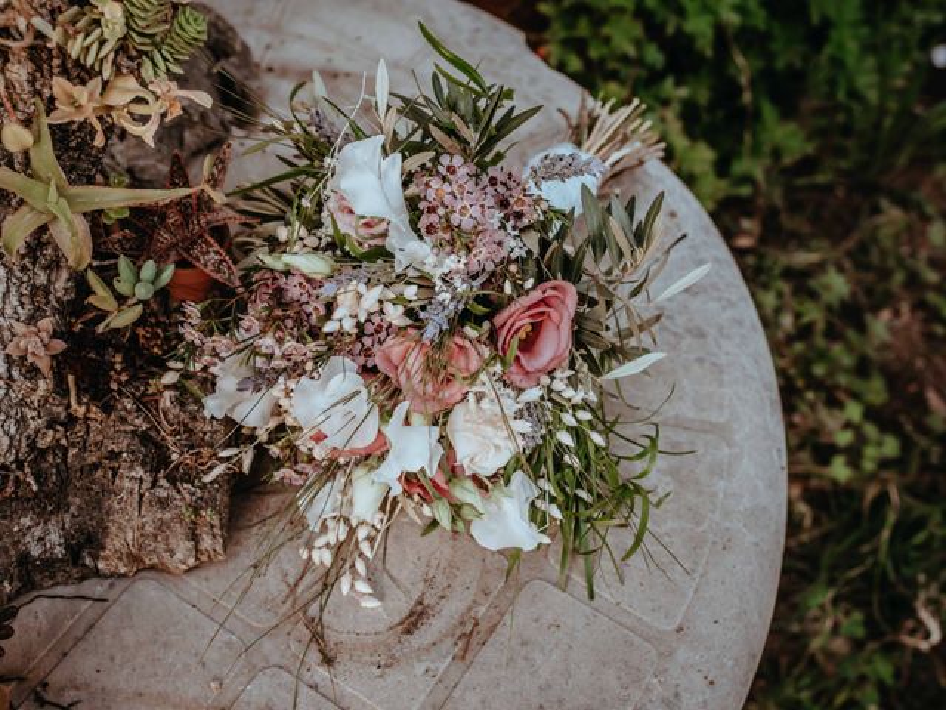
The green leaf at <118, 197> closer than 0.6 m to the lens? (yes/no)

No

What depth does the camera see the succulent plant at <127, 289> at?

~0.893 m

please estimate depth for the pink rose at <537, 332>

~0.848 m

Compute the depth of the flower arrangement at <441, 323> in camera coordinates.

~0.837 m

What's the camera depth reading for pixel <201, 542>?

~0.962 m

From the camera's point of view, is the white filler flower at <379, 195> or pixel <631, 151> farther away?

Pixel <631, 151>

